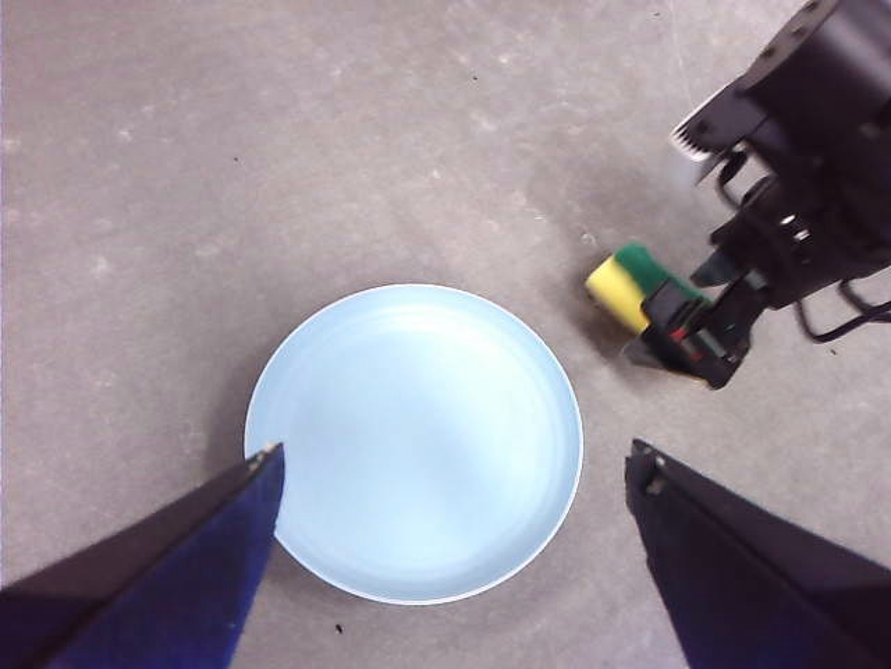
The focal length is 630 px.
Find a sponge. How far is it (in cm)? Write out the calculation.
Position in the image: (620, 285)
Edges: (617, 318), (663, 268)
Span in pixels = √((663 − 617)² + (318 − 268)²) = 68 px
True span ≈ 4.6 cm
Depth = focal length × true span / span in pixels = 630 × 4.6 / 68 = 42.6 cm
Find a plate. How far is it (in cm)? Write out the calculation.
Position in the image: (422, 411)
Edges: (361, 293), (473, 593)
Span in pixels = √((473 − 361)² + (593 − 293)²) = 320 px
True span ≈ 19.6 cm
Depth = focal length × true span / span in pixels = 630 × 19.6 / 320 = 38.6 cm
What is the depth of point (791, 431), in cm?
43.0
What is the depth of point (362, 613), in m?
0.345
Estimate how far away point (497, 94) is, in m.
0.563
